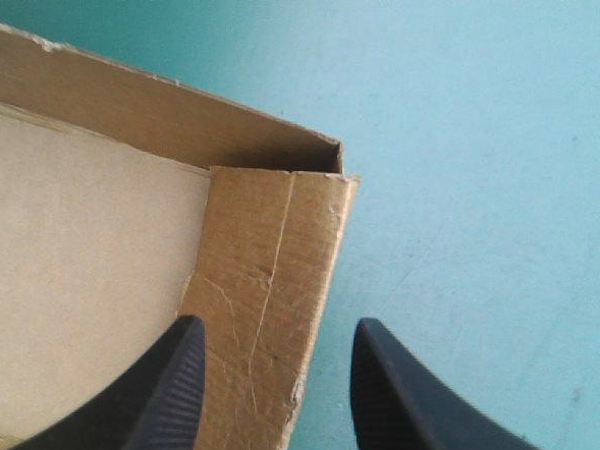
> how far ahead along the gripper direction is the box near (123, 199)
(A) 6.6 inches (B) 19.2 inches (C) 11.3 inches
(A) 6.6 inches
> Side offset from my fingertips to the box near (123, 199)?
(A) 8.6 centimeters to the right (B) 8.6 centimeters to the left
(B) 8.6 centimeters to the left
